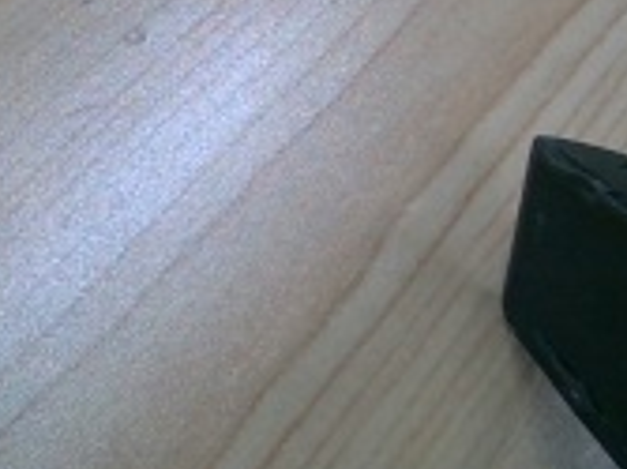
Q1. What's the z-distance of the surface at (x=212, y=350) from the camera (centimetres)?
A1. 10.2 cm

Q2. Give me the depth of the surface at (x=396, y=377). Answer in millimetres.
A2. 105 mm

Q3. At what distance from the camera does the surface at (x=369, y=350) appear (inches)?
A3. 4.2 in

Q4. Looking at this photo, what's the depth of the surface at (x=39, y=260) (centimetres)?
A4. 10.1 cm

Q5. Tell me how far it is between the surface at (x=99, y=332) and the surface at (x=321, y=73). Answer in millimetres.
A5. 50 mm

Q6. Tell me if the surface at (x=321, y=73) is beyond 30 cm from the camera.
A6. no

